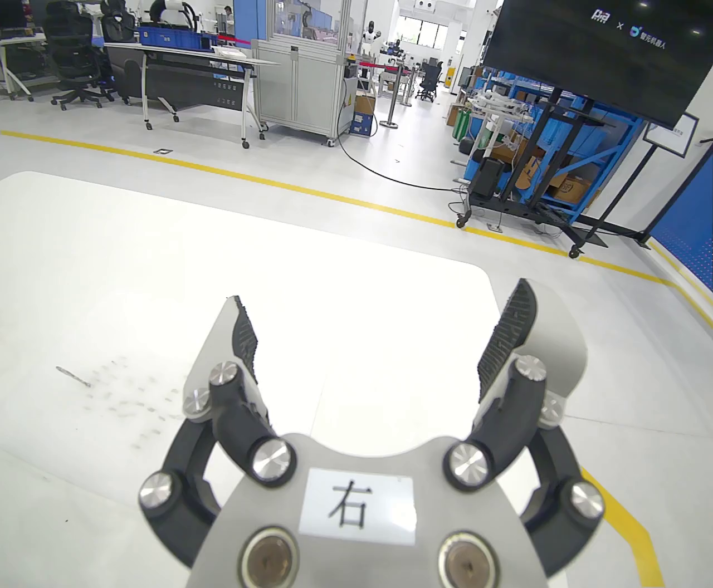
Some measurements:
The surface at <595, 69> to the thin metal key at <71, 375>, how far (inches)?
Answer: Straight line: 100.9 in.
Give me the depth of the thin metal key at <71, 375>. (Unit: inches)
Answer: It's about 10.0 in away.
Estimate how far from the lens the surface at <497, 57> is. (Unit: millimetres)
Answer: Depth: 1572 mm.
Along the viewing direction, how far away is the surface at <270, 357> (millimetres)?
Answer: Somewhere near 311 mm.
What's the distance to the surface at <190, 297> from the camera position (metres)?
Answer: I'd say 0.352 m.
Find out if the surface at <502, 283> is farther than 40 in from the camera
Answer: Yes.
